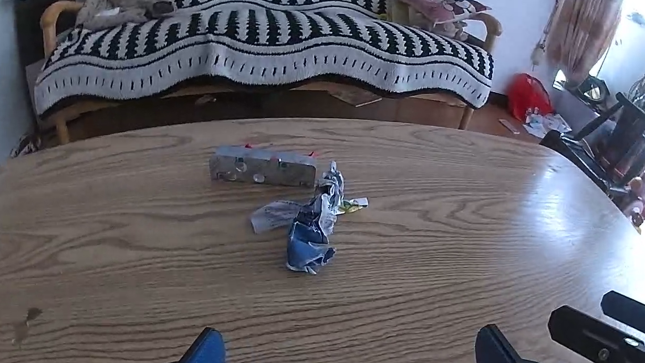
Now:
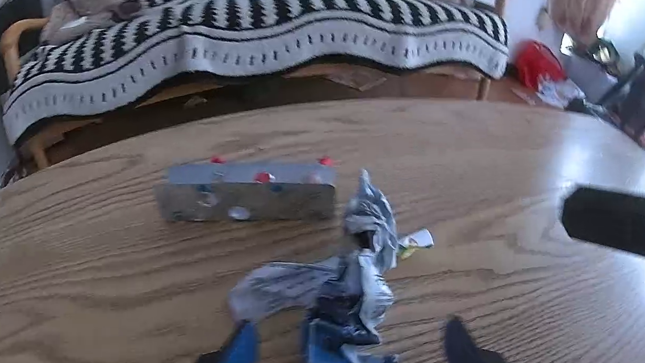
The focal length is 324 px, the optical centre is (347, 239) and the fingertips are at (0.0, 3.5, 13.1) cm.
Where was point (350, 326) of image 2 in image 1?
[313, 227]
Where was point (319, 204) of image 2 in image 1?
[306, 178]
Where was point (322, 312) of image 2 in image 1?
[300, 220]
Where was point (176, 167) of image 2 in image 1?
[221, 147]
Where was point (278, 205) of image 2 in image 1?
[282, 176]
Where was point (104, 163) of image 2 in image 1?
[158, 138]
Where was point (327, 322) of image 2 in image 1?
[302, 223]
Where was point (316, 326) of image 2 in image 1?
[296, 224]
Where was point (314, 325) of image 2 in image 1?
[296, 224]
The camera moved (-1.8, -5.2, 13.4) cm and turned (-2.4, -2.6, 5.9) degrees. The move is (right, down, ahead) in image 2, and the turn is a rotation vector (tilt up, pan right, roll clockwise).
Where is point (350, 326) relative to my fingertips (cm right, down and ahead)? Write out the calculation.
Same point in image 1: (313, 227)
Lens distortion: small
Corrected for the turn = (313, 227) rotated by (2.4, 2.6, -5.9) degrees = (326, 216)
Parallax in y = 216 − 326 = -110 px
Pixels from centre = 216 − 239 = -23 px
Depth = (focal length × move down − pixels from centre × move ahead) ÷ parallax = (324 × (-5.2) − (-23) × 13.4) ÷ (-110) = (-1684.8 − (-308.2)) ÷ (-110) = -1376.6 ÷ (-110) = 12.5 cm
Right of the camera = (x − centre x) × depth ÷ focal length = (350 − 347) × 12.5 ÷ 324 = 0.1 cm
Down from the camera = (y − centre y) × depth ÷ focal length = (326 − 239) × 12.5 ÷ 324 = 3.4 cm
Offset = (right, down, depth) − fingertips = (0.1, 3.4, 12.5) − (0.0, 3.5, 13.1) = (0.1, -0.1, -0.6) cm
Is that point where the fingertips would close? yes
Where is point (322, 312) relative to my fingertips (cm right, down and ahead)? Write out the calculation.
Same point in image 1: (300, 220)
Lens distortion: small
Corrected for the turn = (300, 220) rotated by (2.4, 2.6, -5.9) degrees = (312, 211)
Parallax in y = 211 − 312 = -101 px
Pixels from centre = 211 − 239 = -28 px
Depth = (focal length × move down − pixels from centre × move ahead) ÷ parallax = (324 × (-5.2) − (-28) × 13.4) ÷ (-101) = (-1684.8 − (-375.2)) ÷ (-101) = -1309.6 ÷ (-101) = 13.0 cm
Right of the camera = (x − centre x) × depth ÷ focal length = (322 − 347) × 13.0 ÷ 324 = -1.0 cm
Down from the camera = (y − centre y) × depth ÷ focal length = (312 − 239) × 13.0 ÷ 324 = 2.9 cm
Offset = (right, down, depth) − fingertips = (-1.0, 2.9, 13.0) − (0.0, 3.5, 13.1) = (-1.0, -0.6, -0.1) cm
Is that point where the fingertips would close? yes
